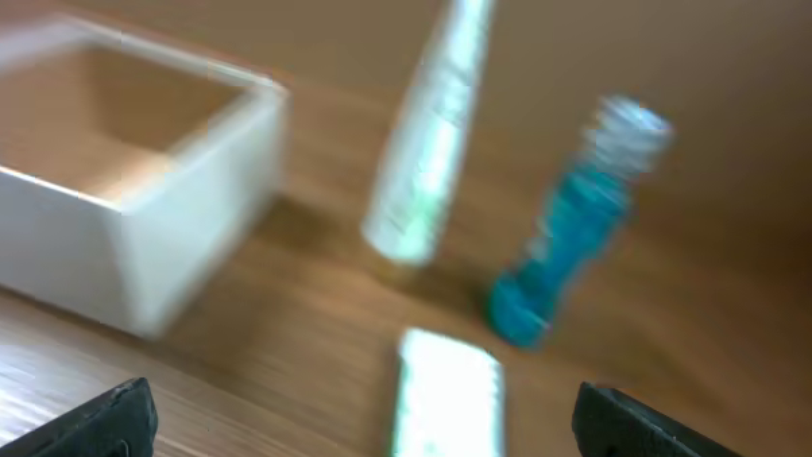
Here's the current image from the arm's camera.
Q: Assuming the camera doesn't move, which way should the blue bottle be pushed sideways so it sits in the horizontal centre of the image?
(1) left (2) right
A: (1)
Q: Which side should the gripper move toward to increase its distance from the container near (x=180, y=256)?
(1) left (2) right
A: (2)
